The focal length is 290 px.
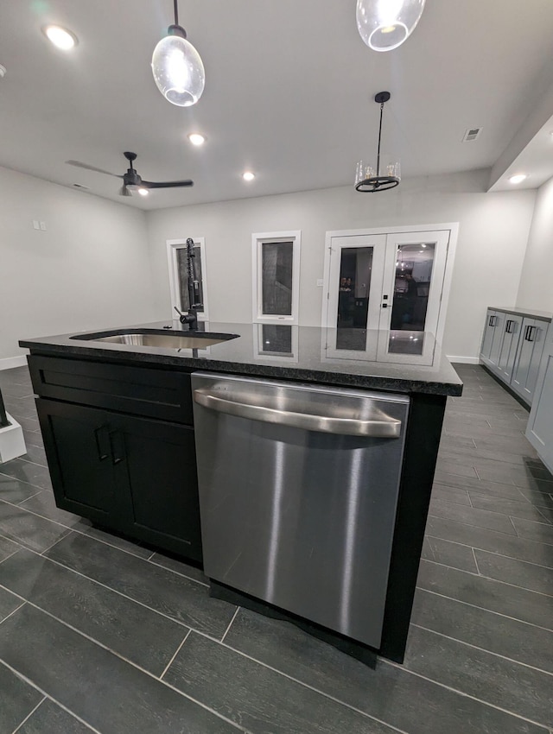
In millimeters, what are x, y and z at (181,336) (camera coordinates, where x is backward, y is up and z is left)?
(-1733, 180, 561)

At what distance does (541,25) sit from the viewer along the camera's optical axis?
191 cm

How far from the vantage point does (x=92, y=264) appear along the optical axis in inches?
208

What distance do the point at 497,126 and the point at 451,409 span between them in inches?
116

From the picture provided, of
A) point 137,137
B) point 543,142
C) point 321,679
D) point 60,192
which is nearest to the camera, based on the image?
point 321,679

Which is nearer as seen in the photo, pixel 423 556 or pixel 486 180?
pixel 423 556

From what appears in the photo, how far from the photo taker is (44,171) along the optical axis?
4176mm

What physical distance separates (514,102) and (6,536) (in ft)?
15.9

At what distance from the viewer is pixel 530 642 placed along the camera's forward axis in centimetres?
100

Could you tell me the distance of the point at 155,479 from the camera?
3.82ft

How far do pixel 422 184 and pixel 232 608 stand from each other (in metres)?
5.33

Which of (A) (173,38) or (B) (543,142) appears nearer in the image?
(A) (173,38)

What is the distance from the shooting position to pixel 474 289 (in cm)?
440

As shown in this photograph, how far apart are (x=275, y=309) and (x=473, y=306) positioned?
3191 millimetres

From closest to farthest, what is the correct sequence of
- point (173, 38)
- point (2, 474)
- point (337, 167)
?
point (173, 38) < point (2, 474) < point (337, 167)

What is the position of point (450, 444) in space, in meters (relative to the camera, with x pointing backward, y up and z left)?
(-2.29, -0.60, -1.35)

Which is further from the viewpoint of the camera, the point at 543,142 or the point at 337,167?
the point at 337,167

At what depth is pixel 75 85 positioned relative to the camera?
2447 mm

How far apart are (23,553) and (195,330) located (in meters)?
1.32

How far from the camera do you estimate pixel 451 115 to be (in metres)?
2.84

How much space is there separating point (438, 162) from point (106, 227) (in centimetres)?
552

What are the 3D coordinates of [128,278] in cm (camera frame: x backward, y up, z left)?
(-595, 179, 299)

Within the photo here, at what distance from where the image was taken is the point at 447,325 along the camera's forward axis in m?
4.60
